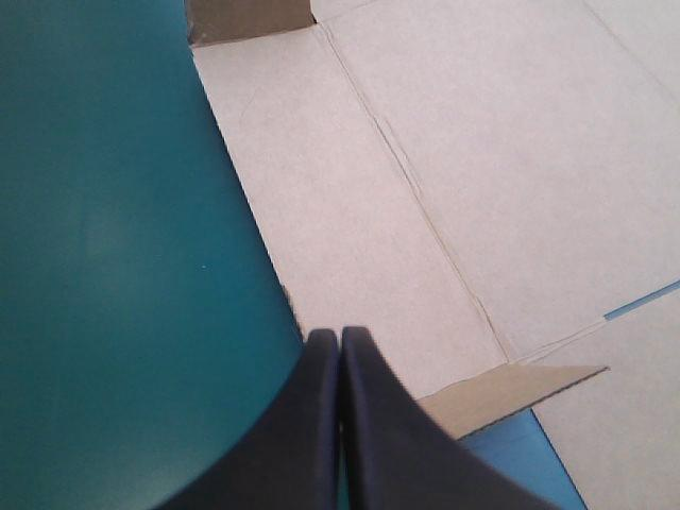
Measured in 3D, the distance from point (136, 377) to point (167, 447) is 4 cm.
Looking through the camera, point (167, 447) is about 29 cm away.
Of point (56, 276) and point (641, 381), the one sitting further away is point (56, 276).
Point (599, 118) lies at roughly 35 cm from the camera.
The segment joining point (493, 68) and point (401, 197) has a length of 12 cm.
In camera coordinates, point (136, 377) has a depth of 31 cm.
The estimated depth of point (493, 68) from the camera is 38 cm.
